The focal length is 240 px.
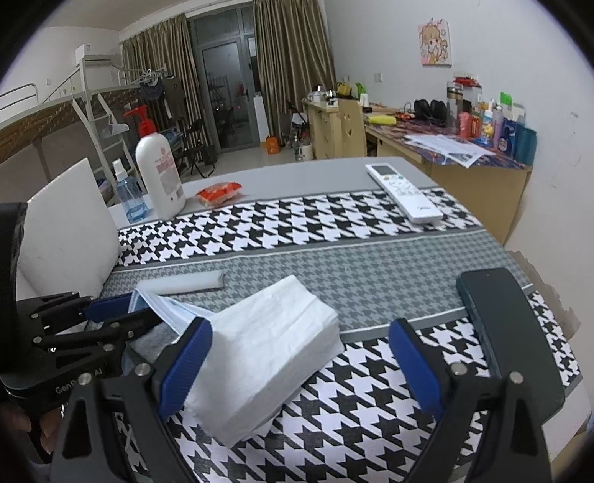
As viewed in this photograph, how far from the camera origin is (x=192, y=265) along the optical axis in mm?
254

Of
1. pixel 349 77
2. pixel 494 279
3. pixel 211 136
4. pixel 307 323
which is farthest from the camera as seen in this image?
pixel 211 136

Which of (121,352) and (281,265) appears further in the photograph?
(281,265)

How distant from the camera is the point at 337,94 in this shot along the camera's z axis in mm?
2408

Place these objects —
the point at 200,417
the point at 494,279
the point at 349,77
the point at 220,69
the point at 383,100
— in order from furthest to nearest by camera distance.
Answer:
the point at 220,69 → the point at 349,77 → the point at 383,100 → the point at 494,279 → the point at 200,417

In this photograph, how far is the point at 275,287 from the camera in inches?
6.16

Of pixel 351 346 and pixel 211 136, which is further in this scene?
pixel 211 136

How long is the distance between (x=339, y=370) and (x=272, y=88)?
3.77 m

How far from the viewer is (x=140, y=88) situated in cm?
193.0

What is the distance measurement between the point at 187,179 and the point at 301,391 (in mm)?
3270

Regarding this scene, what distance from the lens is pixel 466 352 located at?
0.13 metres

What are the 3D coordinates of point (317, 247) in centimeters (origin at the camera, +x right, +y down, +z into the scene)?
(2.3, 0.7, 25.4)

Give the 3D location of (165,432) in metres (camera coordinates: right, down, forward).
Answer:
(-0.036, 0.051, 0.040)

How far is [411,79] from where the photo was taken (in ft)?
3.90

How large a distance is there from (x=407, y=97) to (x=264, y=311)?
5.906 ft

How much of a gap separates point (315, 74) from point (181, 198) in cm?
359.2

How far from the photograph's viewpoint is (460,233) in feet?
0.81

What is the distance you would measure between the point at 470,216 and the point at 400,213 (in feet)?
0.38

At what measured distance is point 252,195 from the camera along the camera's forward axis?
1.250 feet

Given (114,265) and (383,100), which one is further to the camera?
(383,100)

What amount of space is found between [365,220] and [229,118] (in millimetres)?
3908

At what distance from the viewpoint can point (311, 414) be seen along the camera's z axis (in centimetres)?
12.0

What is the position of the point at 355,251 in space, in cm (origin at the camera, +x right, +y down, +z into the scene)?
(6.1, 1.0, 24.3)
